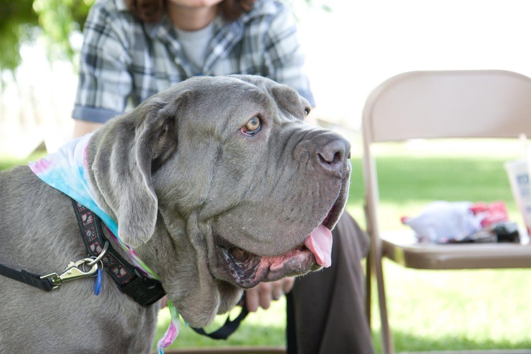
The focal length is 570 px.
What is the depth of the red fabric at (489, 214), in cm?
325.4
